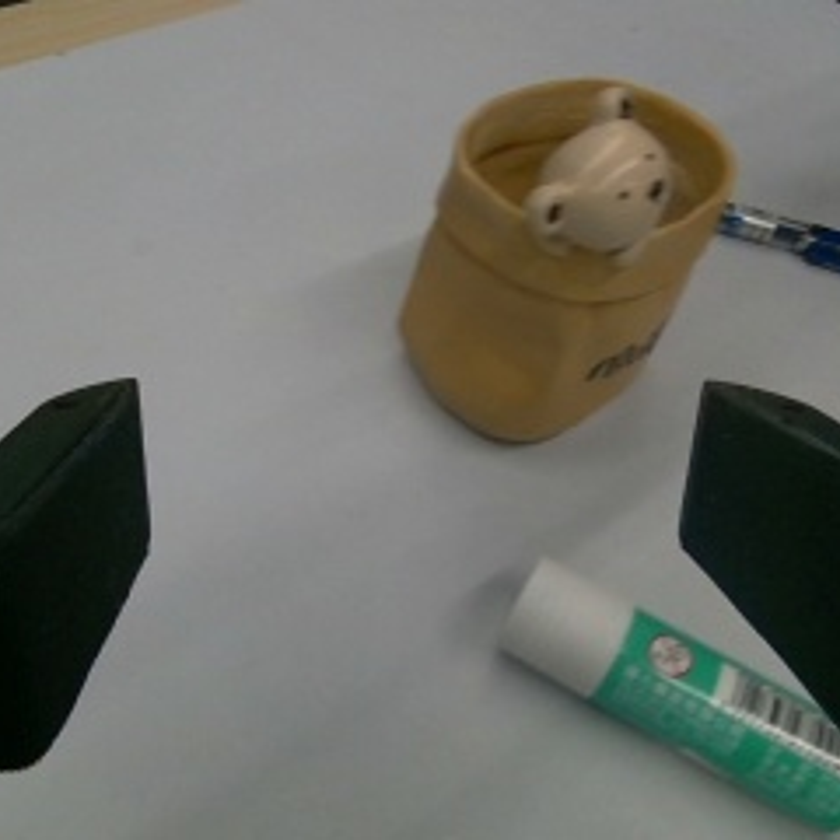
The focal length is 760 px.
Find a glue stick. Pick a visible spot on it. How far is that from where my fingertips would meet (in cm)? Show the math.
Where the fingertips would meet: at (436, 463), depth ≈ 11.2 cm
Glue stick: at (712, 719), depth ≈ 16.6 cm
Ahead = object depth - fingertip depth = 16.6 - 11.2 = 5.4 cm
Right of the fingertips ≈ 6.6 cm
Down from the fingertips ≈ 6.0 cm
Distance = √(ahead² + right² + down²) = √(5.4² + 6.6² + 6.0²) = 10.4 cm
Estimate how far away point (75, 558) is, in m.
0.081
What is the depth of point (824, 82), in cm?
37.2
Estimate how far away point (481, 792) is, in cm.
17.5
